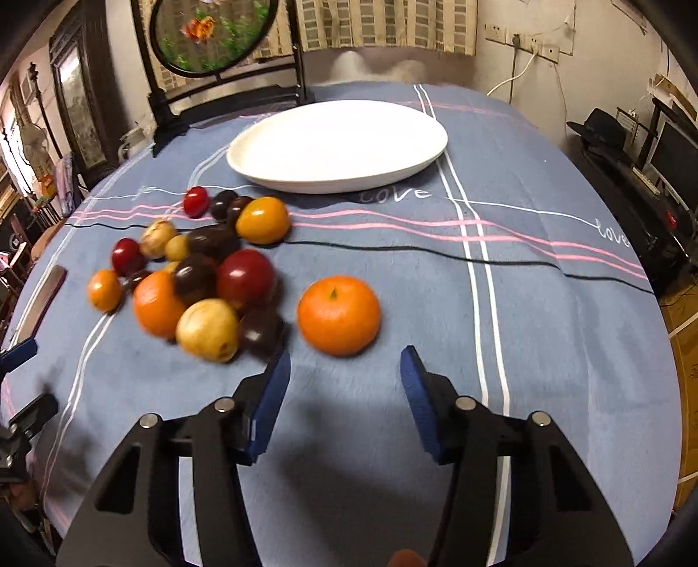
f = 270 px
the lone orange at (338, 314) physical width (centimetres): 4.4
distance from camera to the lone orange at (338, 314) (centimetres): 12.8
